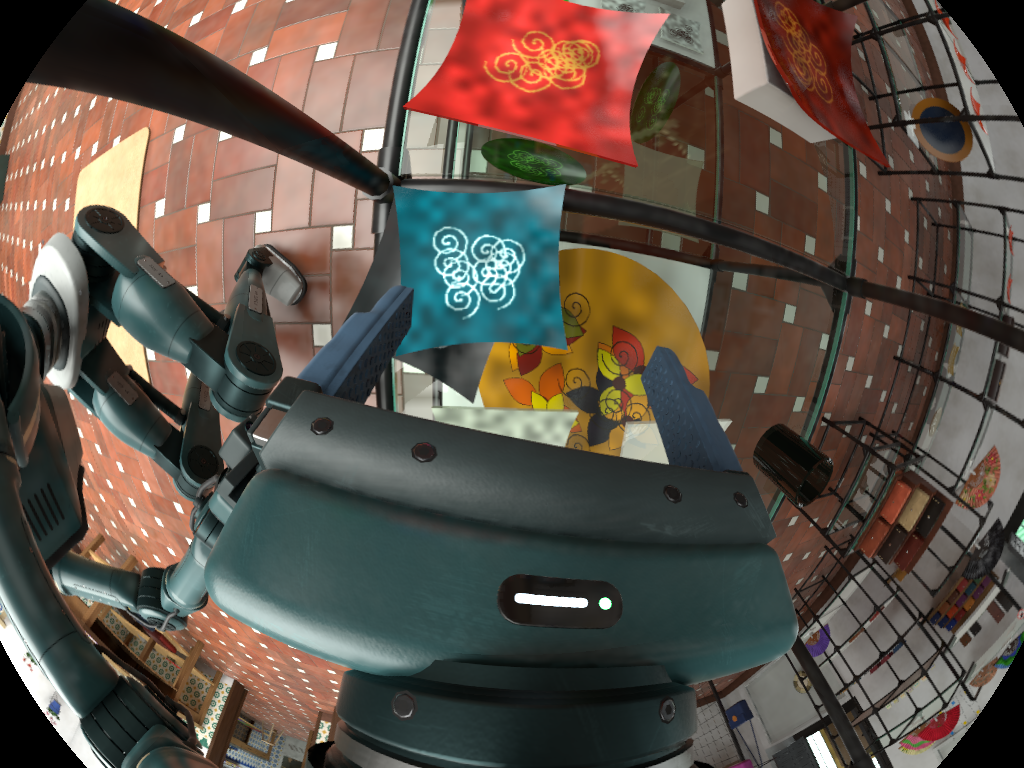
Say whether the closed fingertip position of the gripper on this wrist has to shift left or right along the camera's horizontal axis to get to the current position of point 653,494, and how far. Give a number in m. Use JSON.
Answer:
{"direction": "right", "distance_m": 0.018}

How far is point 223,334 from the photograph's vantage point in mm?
412

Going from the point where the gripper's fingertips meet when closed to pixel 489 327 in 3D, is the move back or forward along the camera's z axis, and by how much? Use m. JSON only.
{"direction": "forward", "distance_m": 0.051}

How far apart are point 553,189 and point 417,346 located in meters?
0.122

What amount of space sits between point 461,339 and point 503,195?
9.0 centimetres

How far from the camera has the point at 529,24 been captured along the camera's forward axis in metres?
0.144

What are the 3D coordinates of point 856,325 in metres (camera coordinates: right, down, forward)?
(1.396, -0.237, 0.885)

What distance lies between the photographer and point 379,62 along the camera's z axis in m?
0.560

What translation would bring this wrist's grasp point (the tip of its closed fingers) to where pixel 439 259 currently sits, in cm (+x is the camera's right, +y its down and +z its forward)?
(-5.3, -5.1, 4.0)

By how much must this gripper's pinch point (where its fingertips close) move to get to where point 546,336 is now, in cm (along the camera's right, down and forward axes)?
(1.0, -0.6, 5.2)

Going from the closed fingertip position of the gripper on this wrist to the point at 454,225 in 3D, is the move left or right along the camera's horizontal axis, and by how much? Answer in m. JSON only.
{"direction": "left", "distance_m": 0.044}

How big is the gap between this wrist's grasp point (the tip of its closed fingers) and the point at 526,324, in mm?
54

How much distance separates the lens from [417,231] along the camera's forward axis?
0.599ft

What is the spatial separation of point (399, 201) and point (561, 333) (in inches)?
4.86

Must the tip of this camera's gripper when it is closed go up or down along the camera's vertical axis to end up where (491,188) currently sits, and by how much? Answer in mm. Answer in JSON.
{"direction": "up", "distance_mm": 102}

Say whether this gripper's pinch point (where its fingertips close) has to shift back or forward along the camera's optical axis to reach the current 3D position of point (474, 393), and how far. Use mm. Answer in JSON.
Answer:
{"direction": "forward", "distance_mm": 68}

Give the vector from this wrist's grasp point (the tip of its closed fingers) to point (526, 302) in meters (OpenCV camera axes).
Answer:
(-0.002, -0.026, 0.051)

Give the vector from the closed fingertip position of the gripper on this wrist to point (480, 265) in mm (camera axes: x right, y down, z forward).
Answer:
(-29, -48, 44)

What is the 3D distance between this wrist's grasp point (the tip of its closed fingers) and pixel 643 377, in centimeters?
5.6

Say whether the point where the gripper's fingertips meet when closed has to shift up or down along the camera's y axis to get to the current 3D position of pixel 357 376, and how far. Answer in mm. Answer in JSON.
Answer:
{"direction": "down", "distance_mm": 20}
